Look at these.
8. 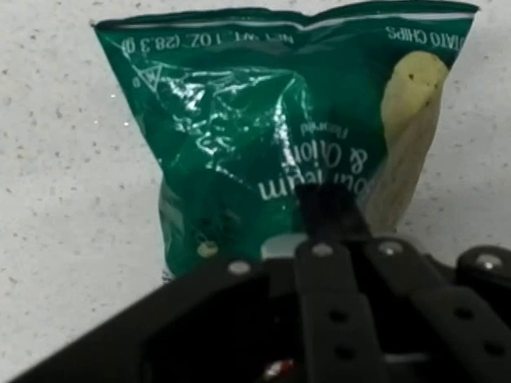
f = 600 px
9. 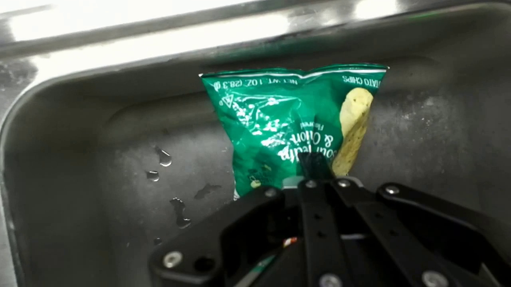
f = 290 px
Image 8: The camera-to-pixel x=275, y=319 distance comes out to 12.4 cm.
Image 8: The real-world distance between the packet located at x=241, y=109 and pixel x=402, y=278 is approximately 6.4 cm.
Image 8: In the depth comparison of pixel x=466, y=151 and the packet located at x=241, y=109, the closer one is the packet located at x=241, y=109.
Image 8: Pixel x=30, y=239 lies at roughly 29.9 cm from the camera.
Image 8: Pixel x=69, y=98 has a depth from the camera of 27.9 cm.
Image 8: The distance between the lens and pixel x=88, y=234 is 30.1 cm.
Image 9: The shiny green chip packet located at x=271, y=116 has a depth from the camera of 15.7 cm.
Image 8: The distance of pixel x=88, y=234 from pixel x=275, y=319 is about 19.8 cm.
